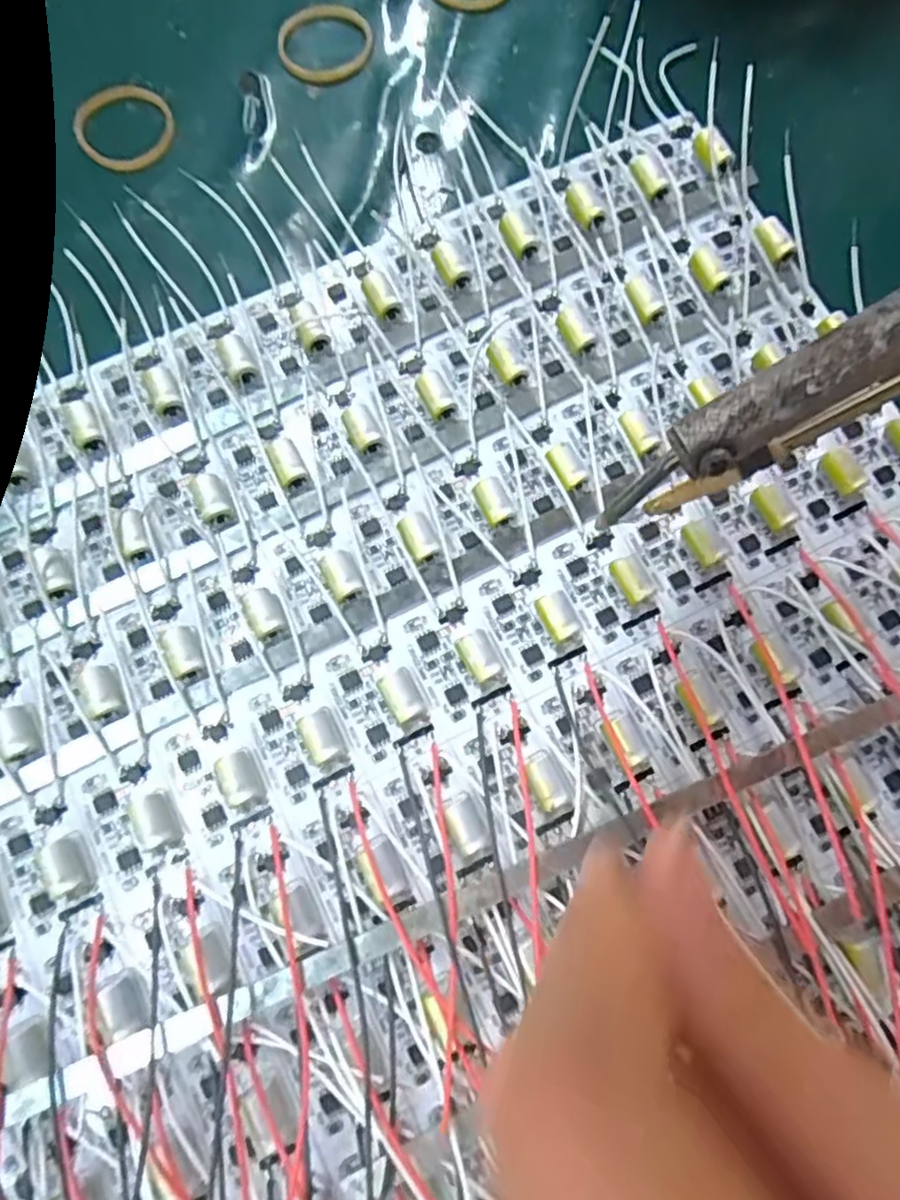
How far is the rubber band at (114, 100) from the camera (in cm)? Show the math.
Endpoints: (72, 128), (176, 128)
Physical size ≈ 3.3 cm
Apparent size = 176 - 72 = 104 px
Focal length ≈ 650 px
Distance from the camera = focal length · physical size / apparent size = 650 · 3.3 / 104 = 20.6 cm
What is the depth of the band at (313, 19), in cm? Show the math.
Endpoints: (277, 46), (374, 46)
Physical size ≈ 3.2 cm
Apparent size = 374 - 277 = 97 px
Distance from the camera = focal length · physical size / apparent size = 650 · 3.2 / 97 = 21.4 cm
